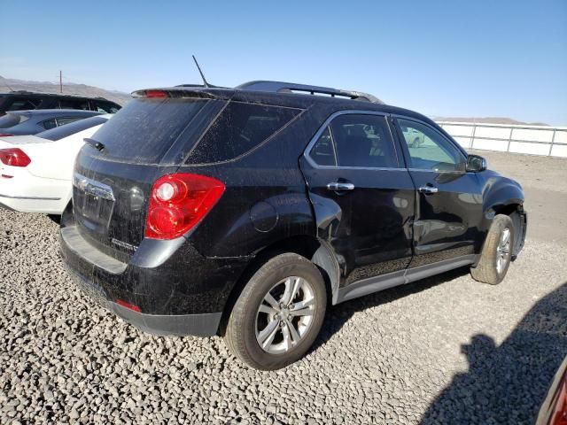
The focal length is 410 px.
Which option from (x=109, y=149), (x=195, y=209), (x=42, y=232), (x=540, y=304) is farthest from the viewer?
(x=42, y=232)

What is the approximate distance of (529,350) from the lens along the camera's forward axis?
3.28m

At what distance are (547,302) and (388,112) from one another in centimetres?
265

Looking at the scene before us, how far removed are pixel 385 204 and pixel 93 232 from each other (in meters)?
2.05

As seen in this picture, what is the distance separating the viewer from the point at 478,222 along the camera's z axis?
418 cm

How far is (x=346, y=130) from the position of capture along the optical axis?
3.09 m

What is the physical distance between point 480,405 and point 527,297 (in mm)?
2246

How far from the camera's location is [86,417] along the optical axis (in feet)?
7.20

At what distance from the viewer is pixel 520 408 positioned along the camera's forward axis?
2586 mm

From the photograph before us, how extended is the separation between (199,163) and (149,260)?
1.96 ft

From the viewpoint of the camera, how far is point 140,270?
87.9 inches

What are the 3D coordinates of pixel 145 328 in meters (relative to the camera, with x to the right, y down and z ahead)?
(-0.78, 0.66, 2.35)

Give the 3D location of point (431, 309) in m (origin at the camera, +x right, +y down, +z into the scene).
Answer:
(1.38, 0.91, 3.89)

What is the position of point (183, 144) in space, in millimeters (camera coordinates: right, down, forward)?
(-569, -387, 2365)

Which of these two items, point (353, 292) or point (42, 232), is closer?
point (353, 292)

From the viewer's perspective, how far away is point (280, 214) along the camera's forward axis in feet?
8.25

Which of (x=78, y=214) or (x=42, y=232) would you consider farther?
(x=42, y=232)

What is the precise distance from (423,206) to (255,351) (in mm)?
1857

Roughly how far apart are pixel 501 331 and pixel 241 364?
2293 mm

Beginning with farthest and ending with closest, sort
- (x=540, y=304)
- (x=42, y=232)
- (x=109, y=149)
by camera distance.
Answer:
(x=42, y=232), (x=540, y=304), (x=109, y=149)

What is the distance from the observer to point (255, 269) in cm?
253

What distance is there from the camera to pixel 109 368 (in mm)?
2604

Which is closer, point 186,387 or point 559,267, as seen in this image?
point 186,387
